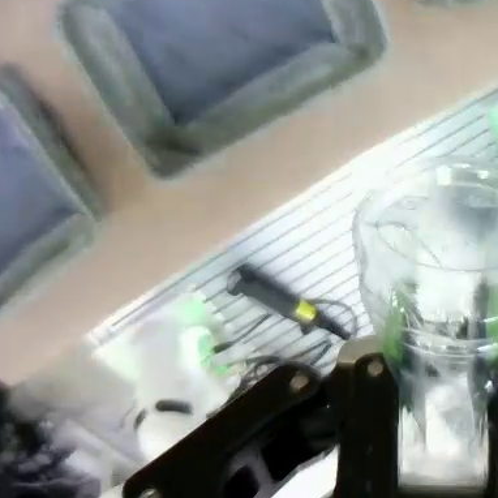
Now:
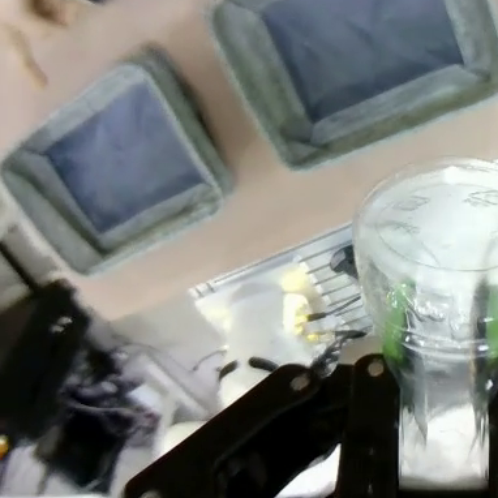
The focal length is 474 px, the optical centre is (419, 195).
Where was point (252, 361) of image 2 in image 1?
[159, 405]
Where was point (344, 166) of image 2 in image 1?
[221, 171]
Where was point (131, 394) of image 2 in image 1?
[66, 462]
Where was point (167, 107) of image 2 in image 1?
[23, 128]
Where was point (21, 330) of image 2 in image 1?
out of view
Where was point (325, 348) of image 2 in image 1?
[240, 380]
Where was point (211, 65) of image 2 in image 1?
[68, 78]
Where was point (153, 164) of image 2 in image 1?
[21, 200]
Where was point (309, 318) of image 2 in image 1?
[216, 350]
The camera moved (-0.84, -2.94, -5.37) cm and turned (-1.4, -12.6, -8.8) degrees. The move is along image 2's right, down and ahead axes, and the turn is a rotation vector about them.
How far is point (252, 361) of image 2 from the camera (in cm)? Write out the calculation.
Match in image 1: (159, 405)
Lens distortion: too large to triangulate
Depth by eye ~ 69.1 cm
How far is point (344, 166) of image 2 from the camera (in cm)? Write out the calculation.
Match in image 1: (221, 171)
Lens distortion: too large to triangulate
Depth by eye ~ 61.6 cm
